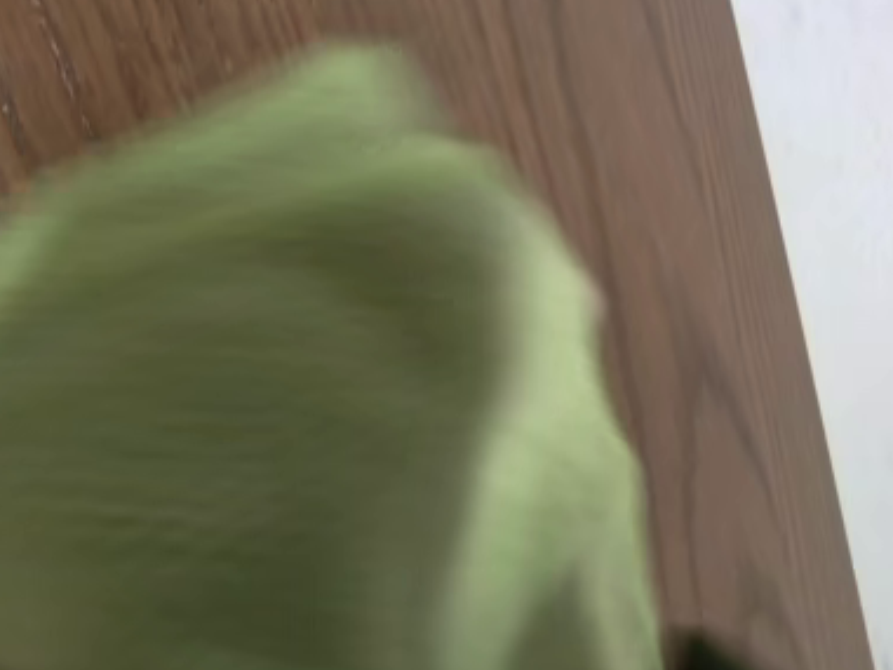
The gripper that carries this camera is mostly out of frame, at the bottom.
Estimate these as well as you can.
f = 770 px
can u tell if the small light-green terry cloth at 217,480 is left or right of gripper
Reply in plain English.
With respect to the fingers, the small light-green terry cloth at 217,480 is located on the left.

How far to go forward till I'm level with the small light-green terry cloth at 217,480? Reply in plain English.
Projected onto the approach axis, the distance from the fingertips to the small light-green terry cloth at 217,480 comes to 17 mm.

